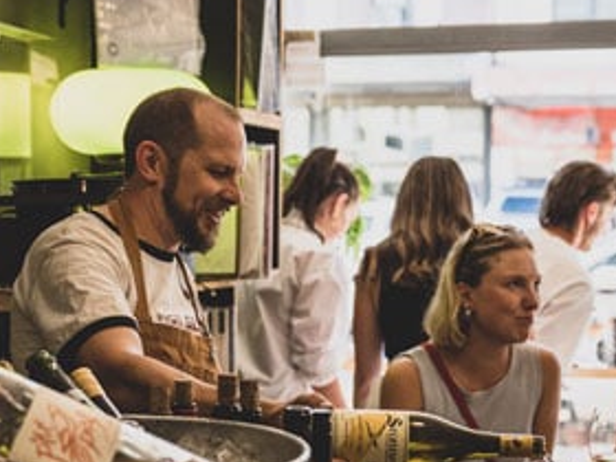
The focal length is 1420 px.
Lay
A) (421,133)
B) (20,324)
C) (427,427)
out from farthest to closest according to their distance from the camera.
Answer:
(421,133)
(20,324)
(427,427)

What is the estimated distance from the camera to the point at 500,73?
8.13 metres

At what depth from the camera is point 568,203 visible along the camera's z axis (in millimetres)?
5170

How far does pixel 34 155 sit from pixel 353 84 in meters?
3.64

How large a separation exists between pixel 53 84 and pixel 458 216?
1.55m

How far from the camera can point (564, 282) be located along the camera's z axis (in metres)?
5.06

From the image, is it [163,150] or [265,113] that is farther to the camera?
[265,113]

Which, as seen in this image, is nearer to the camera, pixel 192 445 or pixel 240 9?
pixel 192 445

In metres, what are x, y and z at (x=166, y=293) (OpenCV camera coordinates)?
(-0.31, 0.14, 3.08)

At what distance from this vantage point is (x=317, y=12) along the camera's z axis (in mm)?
12071

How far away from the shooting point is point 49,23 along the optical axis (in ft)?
12.6

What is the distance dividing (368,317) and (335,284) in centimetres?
20

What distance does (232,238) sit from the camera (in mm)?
4286

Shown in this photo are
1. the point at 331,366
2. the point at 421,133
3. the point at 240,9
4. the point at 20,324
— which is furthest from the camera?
the point at 421,133

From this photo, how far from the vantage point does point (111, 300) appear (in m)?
2.75

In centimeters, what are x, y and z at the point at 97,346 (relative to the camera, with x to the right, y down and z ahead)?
(-40, 22, 268)

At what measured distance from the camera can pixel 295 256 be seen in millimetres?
4893

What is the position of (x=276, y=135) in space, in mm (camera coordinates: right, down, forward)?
(-103, -311, 4636)

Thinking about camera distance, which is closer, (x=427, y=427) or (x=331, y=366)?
(x=427, y=427)

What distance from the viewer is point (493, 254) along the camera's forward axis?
354 cm

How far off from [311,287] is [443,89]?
3206 millimetres

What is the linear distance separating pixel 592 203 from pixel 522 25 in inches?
57.4

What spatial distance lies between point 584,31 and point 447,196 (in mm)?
1841
